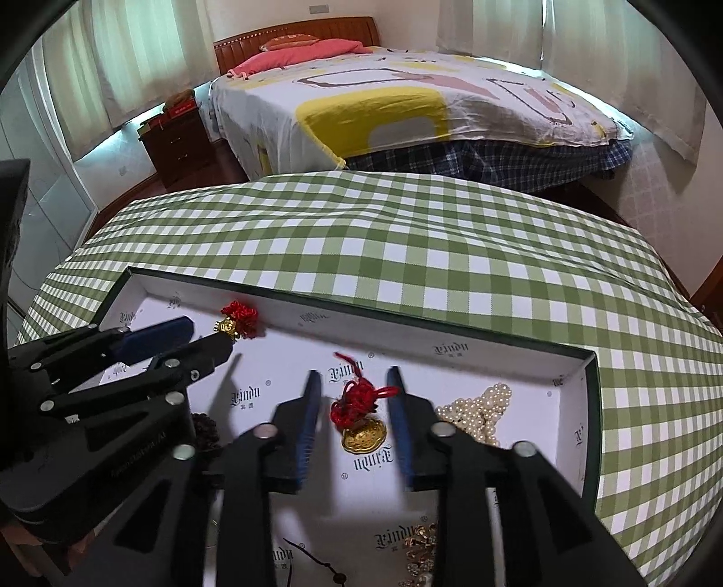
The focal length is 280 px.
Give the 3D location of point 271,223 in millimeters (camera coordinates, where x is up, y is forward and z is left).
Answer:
(74, 221, 69)

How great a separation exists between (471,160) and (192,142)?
192.4 cm

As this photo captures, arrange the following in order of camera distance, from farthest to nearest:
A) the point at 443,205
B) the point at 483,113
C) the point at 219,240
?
the point at 483,113 → the point at 443,205 → the point at 219,240

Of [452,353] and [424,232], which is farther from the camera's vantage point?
[424,232]

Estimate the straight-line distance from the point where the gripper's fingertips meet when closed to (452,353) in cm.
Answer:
5.2

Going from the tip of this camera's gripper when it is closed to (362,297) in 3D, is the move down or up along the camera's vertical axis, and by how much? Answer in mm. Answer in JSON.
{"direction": "up", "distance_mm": 44}

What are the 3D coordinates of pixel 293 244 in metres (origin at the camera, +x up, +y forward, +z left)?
(0.049, 0.198, 0.044)

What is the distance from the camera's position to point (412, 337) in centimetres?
13.2

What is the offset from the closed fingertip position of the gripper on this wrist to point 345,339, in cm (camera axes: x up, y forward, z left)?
(2.0, 2.3, 0.5)

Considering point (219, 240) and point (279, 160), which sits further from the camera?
point (279, 160)

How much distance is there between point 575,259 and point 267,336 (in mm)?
271

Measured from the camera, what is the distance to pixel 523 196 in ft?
0.86

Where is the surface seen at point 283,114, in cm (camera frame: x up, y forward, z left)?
(24.8, 27.8, 8.7)

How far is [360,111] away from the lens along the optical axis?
27.8cm

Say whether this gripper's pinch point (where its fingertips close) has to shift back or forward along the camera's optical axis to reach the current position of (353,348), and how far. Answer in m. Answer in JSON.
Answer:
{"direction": "forward", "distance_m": 0.023}

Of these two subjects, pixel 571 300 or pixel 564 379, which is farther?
pixel 571 300

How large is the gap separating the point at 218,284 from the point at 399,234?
126 millimetres

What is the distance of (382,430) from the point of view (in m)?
0.12

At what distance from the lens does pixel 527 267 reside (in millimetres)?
165

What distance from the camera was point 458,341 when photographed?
124mm

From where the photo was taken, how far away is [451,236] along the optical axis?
19.0cm

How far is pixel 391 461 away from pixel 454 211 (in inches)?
9.11

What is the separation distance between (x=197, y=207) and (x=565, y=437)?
39.1cm

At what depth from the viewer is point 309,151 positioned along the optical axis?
28.8cm

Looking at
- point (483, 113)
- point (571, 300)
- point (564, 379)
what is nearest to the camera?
point (564, 379)

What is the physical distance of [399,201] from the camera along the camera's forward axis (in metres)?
0.26
